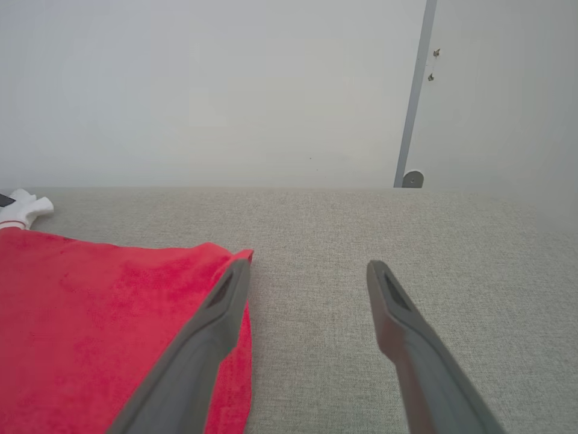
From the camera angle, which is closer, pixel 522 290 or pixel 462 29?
pixel 522 290

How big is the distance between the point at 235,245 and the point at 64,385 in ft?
0.519

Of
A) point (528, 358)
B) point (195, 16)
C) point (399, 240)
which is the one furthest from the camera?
point (195, 16)

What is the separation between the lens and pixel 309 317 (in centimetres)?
22.3

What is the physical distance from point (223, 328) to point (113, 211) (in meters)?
0.339

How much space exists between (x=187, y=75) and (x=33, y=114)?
12.01 inches

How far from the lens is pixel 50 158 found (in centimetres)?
58.8

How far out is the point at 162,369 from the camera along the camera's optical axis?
0.218 feet

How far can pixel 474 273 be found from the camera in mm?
252

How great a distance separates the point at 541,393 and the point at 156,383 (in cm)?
23.1

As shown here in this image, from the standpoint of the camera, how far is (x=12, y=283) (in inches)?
10.54

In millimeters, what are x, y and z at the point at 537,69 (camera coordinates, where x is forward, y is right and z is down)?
(477, 431, -256)

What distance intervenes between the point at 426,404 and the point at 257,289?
0.195 metres

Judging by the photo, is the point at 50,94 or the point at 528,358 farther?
the point at 50,94

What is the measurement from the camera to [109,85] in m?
0.509

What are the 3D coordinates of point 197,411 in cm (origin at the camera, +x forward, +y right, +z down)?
(6.6, -2.0, 4.3)

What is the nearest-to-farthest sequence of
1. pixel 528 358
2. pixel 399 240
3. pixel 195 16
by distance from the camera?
pixel 528 358 → pixel 399 240 → pixel 195 16

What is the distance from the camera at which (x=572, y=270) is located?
0.253 meters

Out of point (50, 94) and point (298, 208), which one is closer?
point (298, 208)

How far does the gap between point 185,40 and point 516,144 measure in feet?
2.075

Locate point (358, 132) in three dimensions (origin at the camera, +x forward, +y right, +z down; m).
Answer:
(0.536, 0.127, -0.155)

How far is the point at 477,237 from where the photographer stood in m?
0.291

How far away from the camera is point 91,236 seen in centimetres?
31.7
